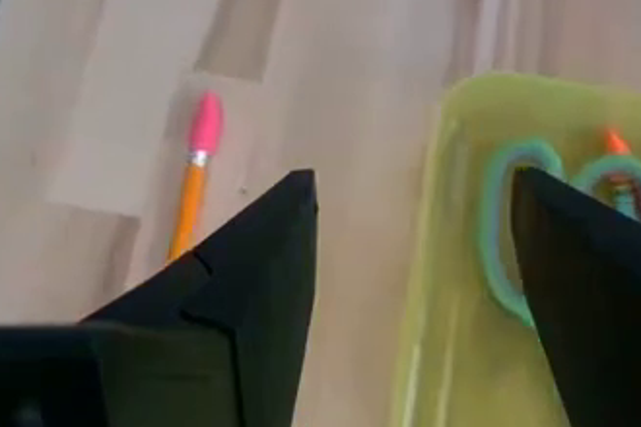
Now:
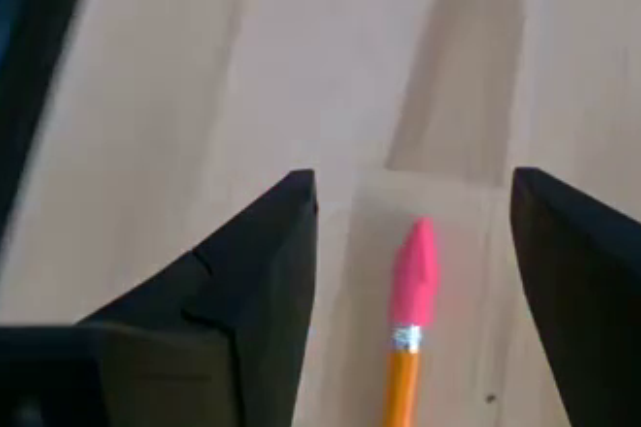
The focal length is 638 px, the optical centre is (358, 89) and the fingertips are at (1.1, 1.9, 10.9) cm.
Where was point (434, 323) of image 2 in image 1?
[215, 154]
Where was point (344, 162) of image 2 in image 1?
[171, 67]
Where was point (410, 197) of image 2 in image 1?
[208, 85]
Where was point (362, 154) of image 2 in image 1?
[181, 63]
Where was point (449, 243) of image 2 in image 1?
[228, 109]
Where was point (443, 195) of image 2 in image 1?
[226, 84]
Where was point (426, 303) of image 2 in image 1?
[211, 142]
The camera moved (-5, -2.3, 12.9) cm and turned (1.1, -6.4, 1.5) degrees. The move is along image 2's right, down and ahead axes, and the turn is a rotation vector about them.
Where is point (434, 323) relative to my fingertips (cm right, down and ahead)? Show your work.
Same point in image 1: (215, 154)
Lens distortion: small
Without the rotation = (215, 154) rotated by (-1.1, 6.4, -1.5) degrees = (290, 168)
Disparity in y = 168 - 323 = -155 px
Pixels from centre = 168 - 89 = 79 px
Depth = (focal length * move down - pixels from centre * move ahead) / disparity = (638 * (-2.3) - 79 * 12.9) / (-155) = (-1467.4 - 1019.1) / (-155) = -2486.5 / (-155) = 16.0 cm
Right of the camera = (x - centre x) * depth / focal length = (434 - 358) * 16.0 / 638 = 1.9 cm
Down from the camera = (y - centre y) * depth / focal length = (323 - 89) * 16.0 / 638 = 5.9 cm
Offset = (right, down, depth) - fingertips = (1.9, 5.9, 16.0) - (1.1, 1.9, 10.9) = (0.8, 4.0, 5.1) cm
Would the fingertips close on that exact spot? no
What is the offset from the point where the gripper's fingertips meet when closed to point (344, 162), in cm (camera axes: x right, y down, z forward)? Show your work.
Same point in image 1: (171, 67)
Lens distortion: small
Without the rotation = (171, 67) rotated by (-1.1, 6.4, -1.5) degrees = (246, 84)
Disparity in x = 246 - 344 = -98 px
Pixels from centre = 246 - 358 = -112 px
Depth = (focal length * move right - pixels from centre * move ahead) / disparity = (638 * (-5) - (-112) * 12.9) / (-98) = (-3190 - (-1444.8)) / (-98) = -1745.2 / (-98) = 17.8 cm
Right of the camera = (x - centre x) * depth / focal length = (344 - 358) * 17.8 / 638 = -0.4 cm
Down from the camera = (y - centre y) * depth / focal length = (162 - 89) * 17.8 / 638 = 2.0 cm
Offset = (right, down, depth) - fingertips = (-0.4, 2.0, 17.8) - (1.1, 1.9, 10.9) = (-1.5, 0.1, 6.9) cm
Would the fingertips close on that exact spot? no
